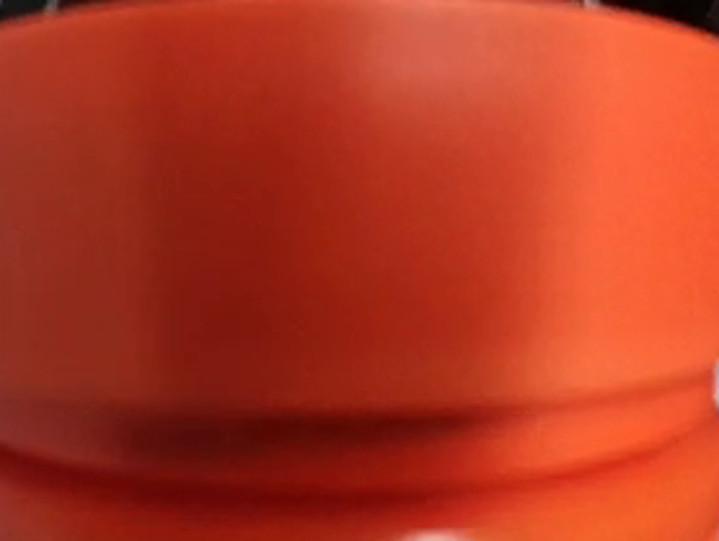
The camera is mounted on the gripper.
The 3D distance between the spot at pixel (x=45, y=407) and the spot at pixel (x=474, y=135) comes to 24 mm.
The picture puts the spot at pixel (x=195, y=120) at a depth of 36 mm.
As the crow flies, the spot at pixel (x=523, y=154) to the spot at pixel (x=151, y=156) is 16 mm.
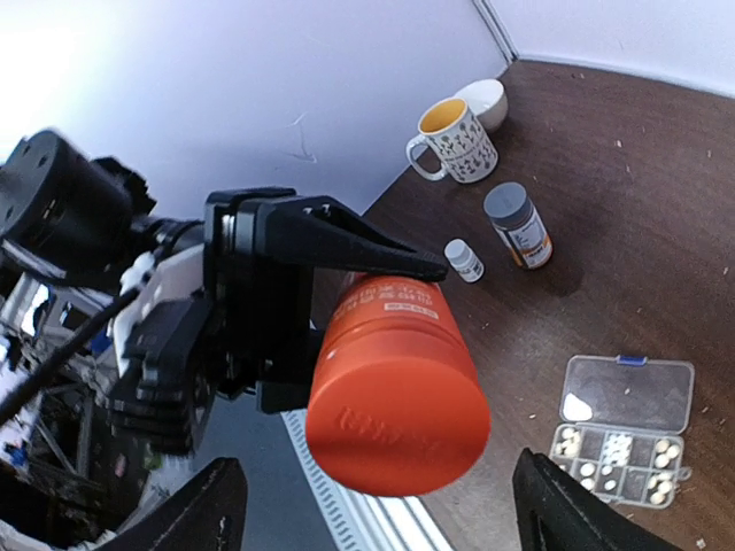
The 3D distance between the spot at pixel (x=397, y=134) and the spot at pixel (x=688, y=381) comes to 686 mm.
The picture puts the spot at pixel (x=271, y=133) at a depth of 675 mm.
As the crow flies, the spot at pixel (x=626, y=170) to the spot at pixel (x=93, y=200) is 565 mm.
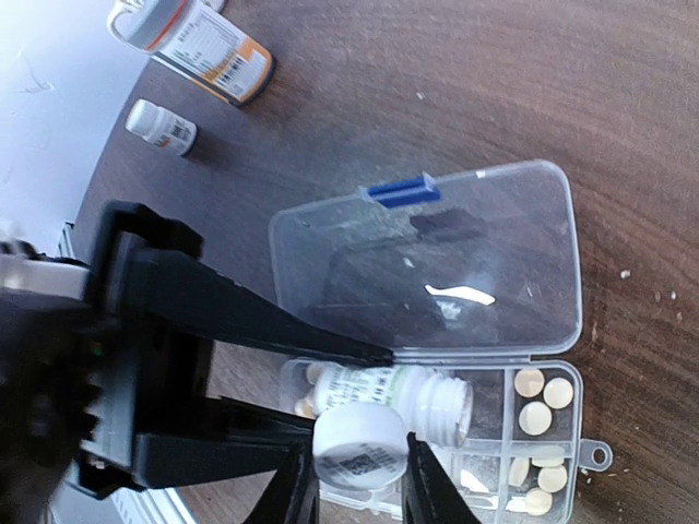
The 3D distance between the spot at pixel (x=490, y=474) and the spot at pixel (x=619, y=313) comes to 78 mm.
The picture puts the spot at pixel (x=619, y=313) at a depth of 111 mm.
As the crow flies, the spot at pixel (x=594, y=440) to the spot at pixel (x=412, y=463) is 82 mm.
